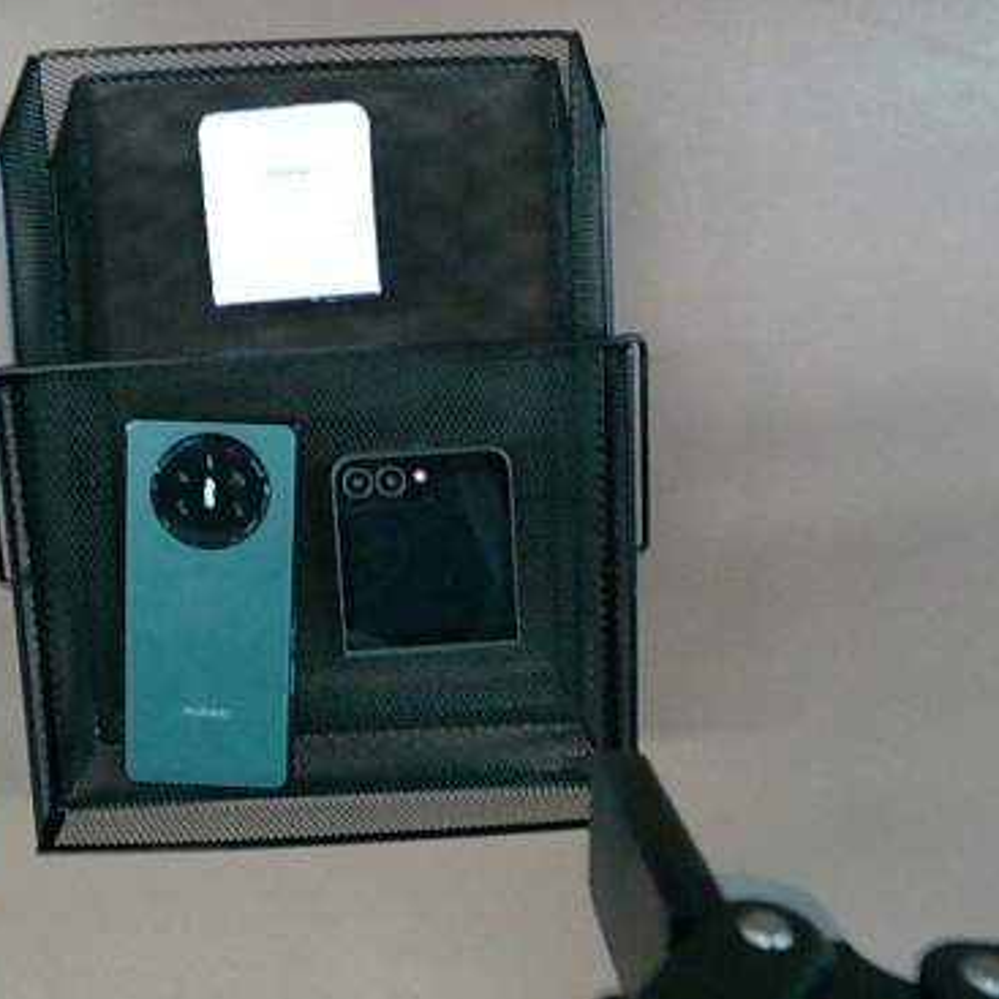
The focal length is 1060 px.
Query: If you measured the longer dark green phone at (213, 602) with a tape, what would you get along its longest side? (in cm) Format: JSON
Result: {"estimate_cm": 15.3}
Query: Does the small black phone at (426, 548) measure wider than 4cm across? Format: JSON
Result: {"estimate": true}
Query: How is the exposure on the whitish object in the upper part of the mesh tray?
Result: overexposed, nearly washed out
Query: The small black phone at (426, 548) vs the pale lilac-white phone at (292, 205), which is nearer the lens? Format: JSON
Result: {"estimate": "small black phone"}
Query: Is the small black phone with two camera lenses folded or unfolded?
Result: folded shut
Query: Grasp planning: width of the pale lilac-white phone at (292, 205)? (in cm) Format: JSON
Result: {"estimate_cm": 8.6}
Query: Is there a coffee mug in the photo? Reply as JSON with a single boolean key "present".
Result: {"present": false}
